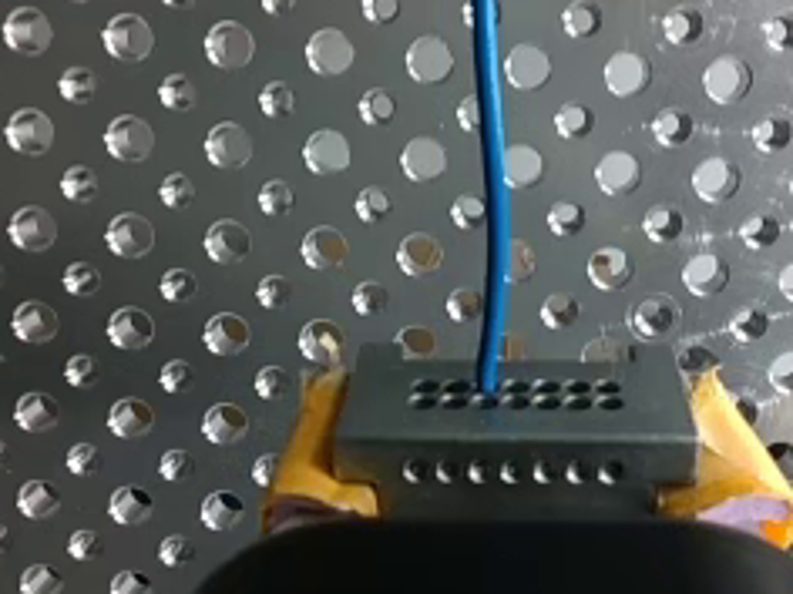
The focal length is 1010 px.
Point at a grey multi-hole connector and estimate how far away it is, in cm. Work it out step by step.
Position in the image: (562, 448)
Endpoints: (337, 431), (697, 436)
Size in pixels = sqrt((697 - 337)**2 + (436 - 431)**2) = 360 px
Physical size ~ 3.9 cm
Depth = focal length * physical size / size in pixels = 1010 * 3.9 / 360 = 10.9 cm
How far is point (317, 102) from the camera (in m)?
0.20
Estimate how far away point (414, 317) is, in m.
0.21
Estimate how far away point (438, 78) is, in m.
0.20
